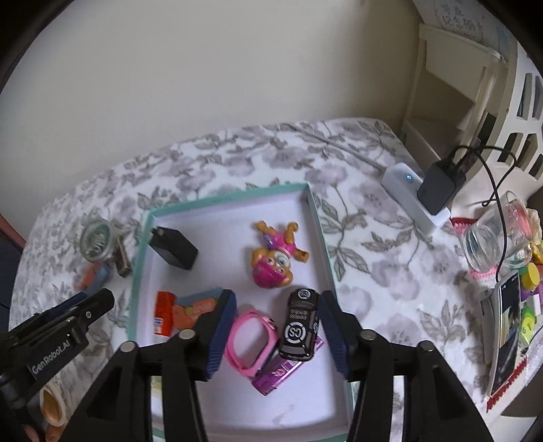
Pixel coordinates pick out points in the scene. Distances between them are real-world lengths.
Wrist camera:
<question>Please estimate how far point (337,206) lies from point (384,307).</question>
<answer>approximately 14.5cm</answer>
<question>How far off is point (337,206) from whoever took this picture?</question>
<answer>approximately 27.4cm</answer>
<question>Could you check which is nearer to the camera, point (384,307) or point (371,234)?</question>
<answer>point (384,307)</answer>
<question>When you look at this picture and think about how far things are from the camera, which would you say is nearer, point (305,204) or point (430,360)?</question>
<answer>point (430,360)</answer>
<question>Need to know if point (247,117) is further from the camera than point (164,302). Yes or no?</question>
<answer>yes</answer>
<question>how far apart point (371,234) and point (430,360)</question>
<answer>approximately 21.3cm</answer>
